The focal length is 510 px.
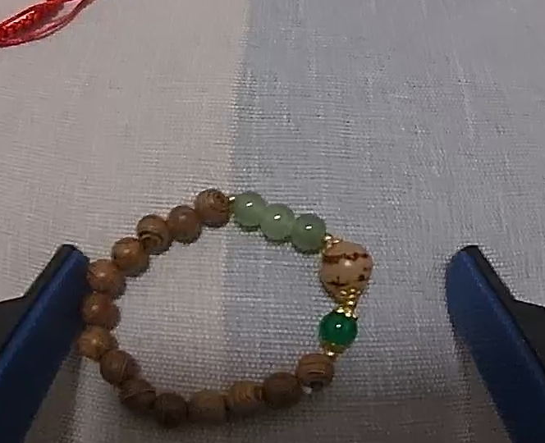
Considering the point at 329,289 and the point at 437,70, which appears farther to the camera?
the point at 437,70

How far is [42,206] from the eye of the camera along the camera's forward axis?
11.7cm

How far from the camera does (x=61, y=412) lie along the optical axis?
0.323 feet

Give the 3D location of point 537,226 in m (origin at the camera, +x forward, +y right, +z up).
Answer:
(0.117, 0.067, -0.004)

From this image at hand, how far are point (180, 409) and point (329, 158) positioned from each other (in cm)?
6.9

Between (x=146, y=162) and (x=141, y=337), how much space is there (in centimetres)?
4.4

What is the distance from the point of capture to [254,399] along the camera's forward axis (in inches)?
3.90

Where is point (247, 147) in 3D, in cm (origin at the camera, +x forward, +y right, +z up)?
(12.5, -0.6, 1.8)

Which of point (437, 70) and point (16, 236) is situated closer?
point (16, 236)

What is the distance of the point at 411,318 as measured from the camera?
0.357 feet

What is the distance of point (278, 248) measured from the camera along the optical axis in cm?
11.5

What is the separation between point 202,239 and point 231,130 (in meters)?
0.030

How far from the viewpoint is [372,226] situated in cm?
11.7

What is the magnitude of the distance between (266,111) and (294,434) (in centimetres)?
8.0

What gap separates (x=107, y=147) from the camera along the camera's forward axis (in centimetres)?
12.4

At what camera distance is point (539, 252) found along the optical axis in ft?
0.377

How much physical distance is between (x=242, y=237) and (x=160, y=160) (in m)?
0.029

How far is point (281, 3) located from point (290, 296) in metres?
0.091

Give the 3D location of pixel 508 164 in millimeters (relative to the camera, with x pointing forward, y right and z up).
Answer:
(125, 63, 13)

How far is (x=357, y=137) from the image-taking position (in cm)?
12.7
